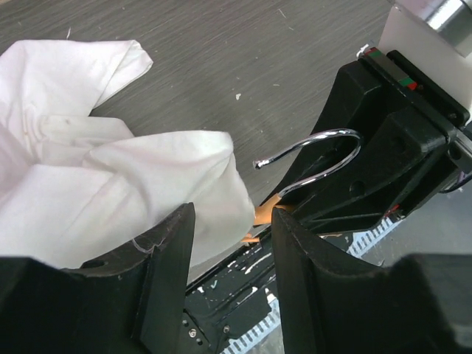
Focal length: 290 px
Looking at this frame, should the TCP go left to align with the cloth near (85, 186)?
yes
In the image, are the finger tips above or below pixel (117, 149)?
The finger tips appear below pixel (117, 149) in the image.
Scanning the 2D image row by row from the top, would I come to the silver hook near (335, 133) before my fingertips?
Yes.
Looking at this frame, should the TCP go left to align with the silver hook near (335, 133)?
no
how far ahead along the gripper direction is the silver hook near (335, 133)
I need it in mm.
35 mm.
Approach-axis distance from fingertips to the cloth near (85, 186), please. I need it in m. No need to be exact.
About 0.01 m, forward only.
